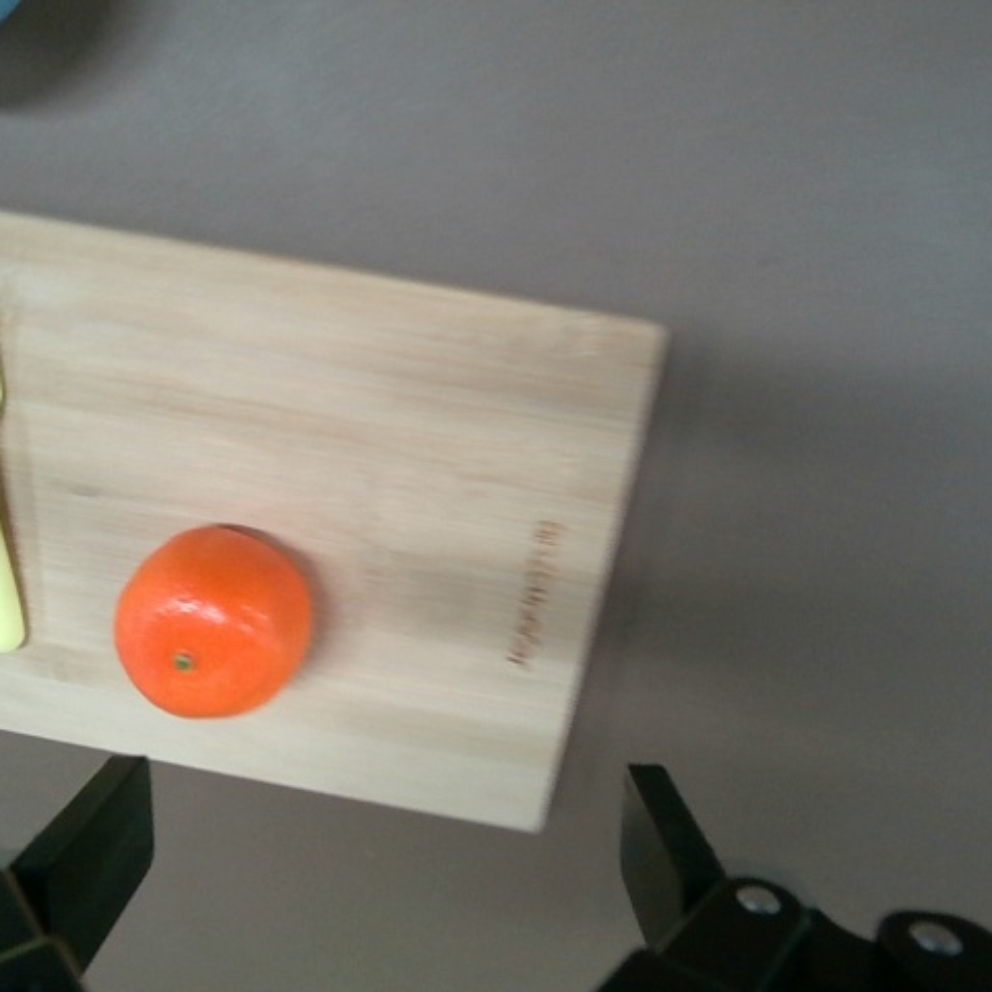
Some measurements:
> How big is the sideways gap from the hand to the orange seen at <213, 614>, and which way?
7.4 centimetres to the left
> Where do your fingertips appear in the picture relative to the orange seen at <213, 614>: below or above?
Below
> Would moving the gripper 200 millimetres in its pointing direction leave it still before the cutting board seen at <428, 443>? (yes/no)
No
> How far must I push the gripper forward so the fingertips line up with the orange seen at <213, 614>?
13.7 centimetres
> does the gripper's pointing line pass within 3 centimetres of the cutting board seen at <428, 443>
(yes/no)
No
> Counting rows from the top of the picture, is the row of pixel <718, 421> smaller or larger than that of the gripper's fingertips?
Smaller
